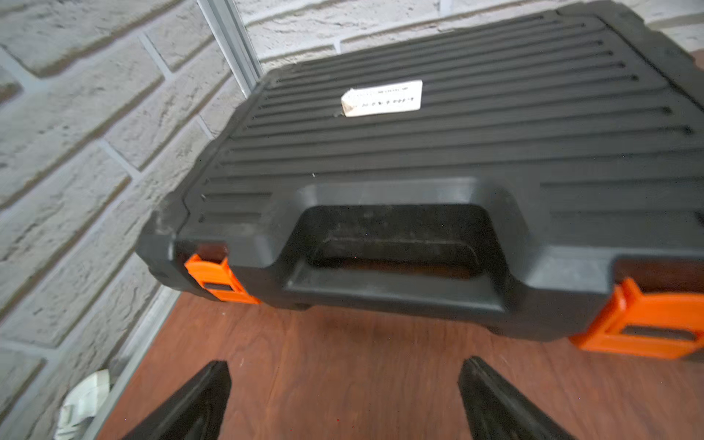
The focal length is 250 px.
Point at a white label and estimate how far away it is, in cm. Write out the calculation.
Position in the image: (392, 98)
Edges: (341, 103), (421, 94)
Apparent size = √((421 - 341)² + (103 - 94)²) = 81 px
Real size ≈ 6.3 cm
Distance from the camera = focal length × real size / apparent size = 250 × 6.3 / 81 = 19.4 cm
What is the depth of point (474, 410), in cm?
8.6
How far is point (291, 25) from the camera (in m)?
0.35
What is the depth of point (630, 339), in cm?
10.5
